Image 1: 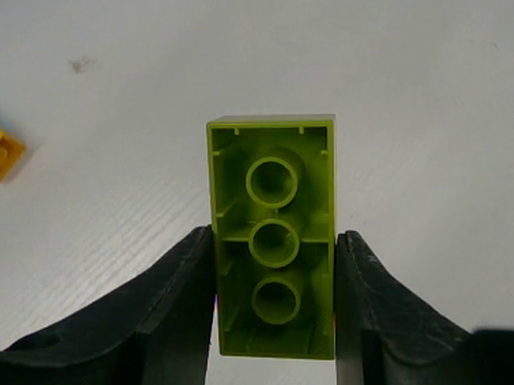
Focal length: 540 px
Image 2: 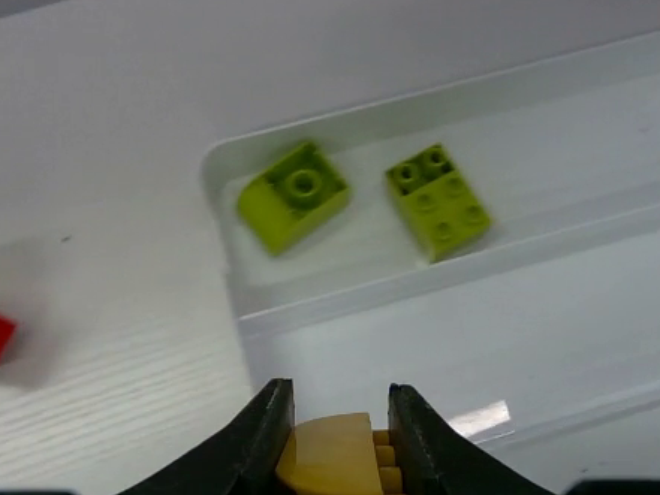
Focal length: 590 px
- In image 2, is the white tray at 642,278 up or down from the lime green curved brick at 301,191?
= down
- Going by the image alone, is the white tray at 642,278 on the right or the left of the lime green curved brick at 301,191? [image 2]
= right
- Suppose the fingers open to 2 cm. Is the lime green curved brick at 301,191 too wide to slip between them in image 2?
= yes
